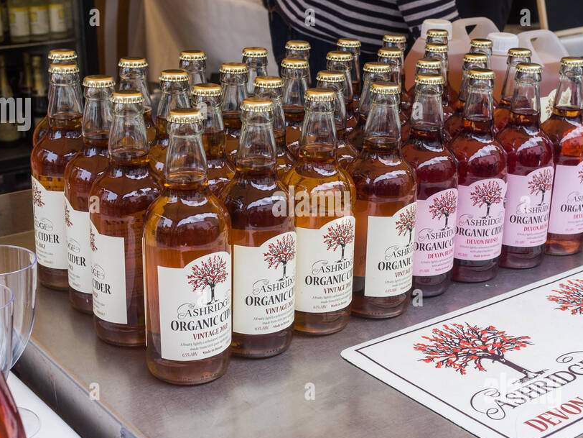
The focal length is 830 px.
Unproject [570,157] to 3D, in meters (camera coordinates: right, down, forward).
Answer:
(0.38, -0.08, 1.13)

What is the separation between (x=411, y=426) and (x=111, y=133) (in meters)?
0.41

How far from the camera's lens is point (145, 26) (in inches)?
155

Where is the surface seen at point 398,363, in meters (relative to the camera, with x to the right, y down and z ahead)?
(0.12, 0.16, 0.89)

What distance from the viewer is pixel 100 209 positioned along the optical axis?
2.78 ft

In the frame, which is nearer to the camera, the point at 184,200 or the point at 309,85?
the point at 184,200

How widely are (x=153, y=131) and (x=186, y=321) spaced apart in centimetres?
30

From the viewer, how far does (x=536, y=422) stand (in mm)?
783

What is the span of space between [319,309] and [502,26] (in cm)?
128

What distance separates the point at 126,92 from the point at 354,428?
1.27ft

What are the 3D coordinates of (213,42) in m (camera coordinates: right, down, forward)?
(-0.32, -0.73, 3.45)

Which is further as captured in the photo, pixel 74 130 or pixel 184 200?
pixel 74 130

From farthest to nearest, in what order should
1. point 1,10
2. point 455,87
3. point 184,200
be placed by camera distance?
point 1,10, point 455,87, point 184,200

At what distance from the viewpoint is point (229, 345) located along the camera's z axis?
0.84 metres

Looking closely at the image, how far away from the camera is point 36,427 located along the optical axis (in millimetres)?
790

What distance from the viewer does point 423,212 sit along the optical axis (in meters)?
0.98

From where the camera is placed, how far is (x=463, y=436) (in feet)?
2.52

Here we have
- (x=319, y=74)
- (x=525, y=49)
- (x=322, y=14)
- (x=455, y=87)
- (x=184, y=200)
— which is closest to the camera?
(x=184, y=200)

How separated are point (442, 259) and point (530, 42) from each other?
0.65m

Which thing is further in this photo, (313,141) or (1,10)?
(1,10)

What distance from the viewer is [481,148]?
102cm

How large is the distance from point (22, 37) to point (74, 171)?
270 centimetres

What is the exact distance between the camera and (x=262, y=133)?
81 centimetres
